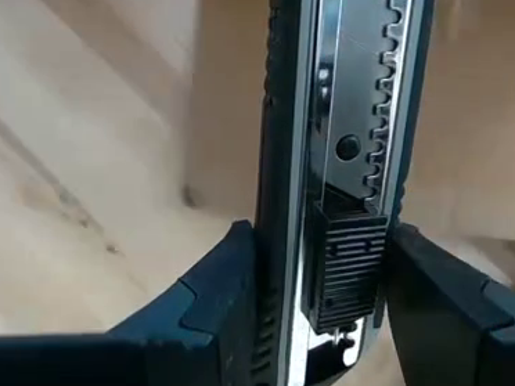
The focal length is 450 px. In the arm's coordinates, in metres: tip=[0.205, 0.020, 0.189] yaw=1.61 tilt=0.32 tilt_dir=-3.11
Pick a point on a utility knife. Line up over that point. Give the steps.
Utility knife: pixel (344, 126)
Going straight down, the gripper lands at: (327, 242)
Error right in the image: about 0.001 m
Error up in the image: about 0.027 m
Image right, in the arm's axes = (cos(yaw), sin(yaw)) = (cos(1.61), sin(1.61)) = (-0.039, 0.999)
Image up, in the arm's axes = (-sin(yaw), cos(yaw)) = (-0.999, -0.039)
Move = error right * image right + error up * image up = 0.001 * (-0.039, 0.999) + 0.027 * (-0.999, -0.039) = (-0.027, 0.000) m
Target = tip + move = (0.205, 0.020) + (-0.027, 0.000) = (0.178, 0.020) m
Length of the move = sqrt((-0.027)^2 + 0.000^2) = 0.027 m
Lined up to begin with (within 0.02 m)? 0.027 >= 0.02, so no
